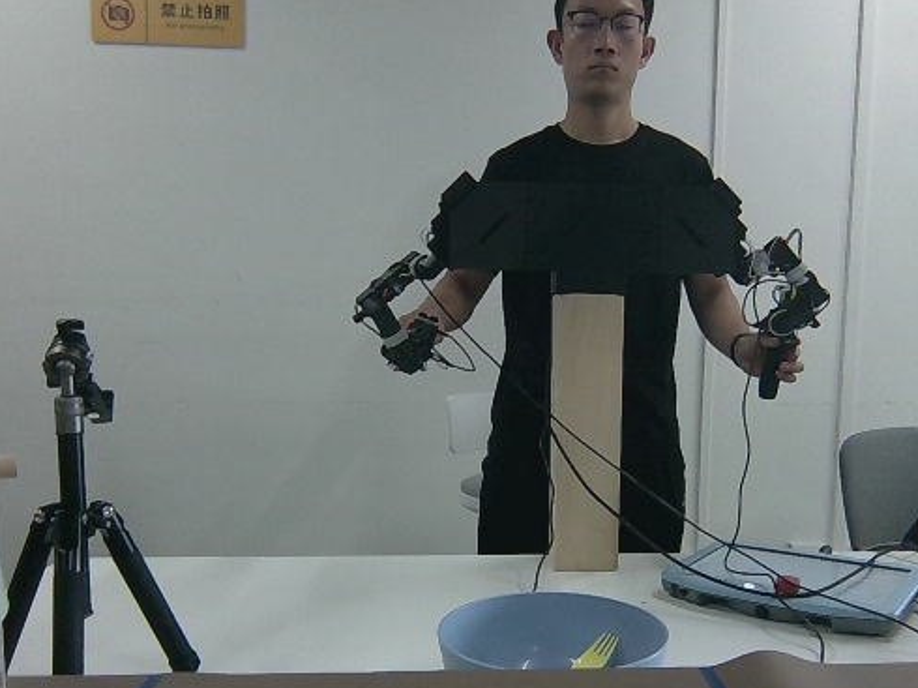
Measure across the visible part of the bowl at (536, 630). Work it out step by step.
Physical size ~ 19.5 cm
Opposite edges: (439, 630), (667, 630)
Size in pixels = 667 - 439 = 228 px
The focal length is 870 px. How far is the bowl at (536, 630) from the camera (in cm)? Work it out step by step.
Distance = focal length * physical size / size in pixels = 870 * 19.5 / 228 = 74.4 cm
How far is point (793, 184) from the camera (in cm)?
247.8
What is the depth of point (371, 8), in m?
2.33
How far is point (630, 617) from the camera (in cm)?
79.5
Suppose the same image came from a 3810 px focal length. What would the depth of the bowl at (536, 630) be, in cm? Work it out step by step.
Distance = focal length * physical size / size in pixels = 3810 * 19.5 / 228 = 325.9 cm
